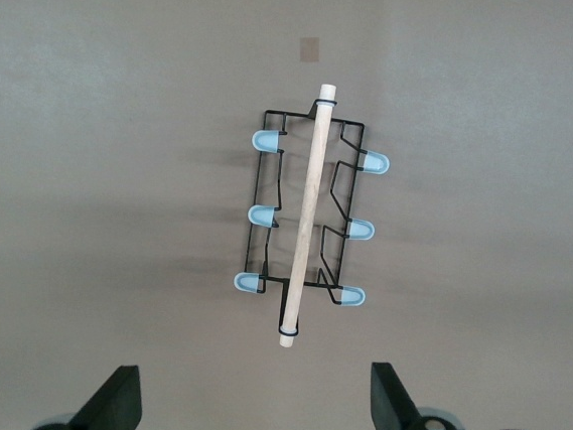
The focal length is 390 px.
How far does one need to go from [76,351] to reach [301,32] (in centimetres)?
55.5

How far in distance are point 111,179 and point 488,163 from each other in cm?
50.9

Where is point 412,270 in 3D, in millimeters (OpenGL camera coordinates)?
(176, -78, -545)

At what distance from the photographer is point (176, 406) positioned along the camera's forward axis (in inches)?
23.05

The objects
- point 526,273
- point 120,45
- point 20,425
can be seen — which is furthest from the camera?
point 20,425

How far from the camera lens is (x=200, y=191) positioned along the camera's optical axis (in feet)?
1.743

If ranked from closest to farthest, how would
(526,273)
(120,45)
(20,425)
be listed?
1. (120,45)
2. (526,273)
3. (20,425)

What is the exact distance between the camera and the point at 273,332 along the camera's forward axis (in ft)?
1.848

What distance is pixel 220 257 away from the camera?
1.791 feet

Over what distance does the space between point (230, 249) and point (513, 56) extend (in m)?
0.443

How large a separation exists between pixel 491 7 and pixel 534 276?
0.359m

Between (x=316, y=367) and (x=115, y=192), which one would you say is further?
(x=316, y=367)

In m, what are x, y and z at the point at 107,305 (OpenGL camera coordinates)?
(-0.262, -0.132, -0.560)

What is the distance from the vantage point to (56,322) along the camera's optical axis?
0.566 m

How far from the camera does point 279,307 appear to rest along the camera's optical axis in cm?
55.8

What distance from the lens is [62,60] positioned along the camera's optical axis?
50.6 cm

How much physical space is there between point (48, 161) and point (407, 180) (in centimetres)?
48.7

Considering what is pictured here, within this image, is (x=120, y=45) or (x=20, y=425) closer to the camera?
(x=120, y=45)

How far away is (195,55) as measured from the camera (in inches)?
19.78

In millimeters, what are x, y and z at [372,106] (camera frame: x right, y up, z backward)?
(111, 141, -509)

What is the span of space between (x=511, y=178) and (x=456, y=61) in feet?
0.557

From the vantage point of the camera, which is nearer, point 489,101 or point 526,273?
point 489,101

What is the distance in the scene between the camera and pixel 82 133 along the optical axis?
52.1cm
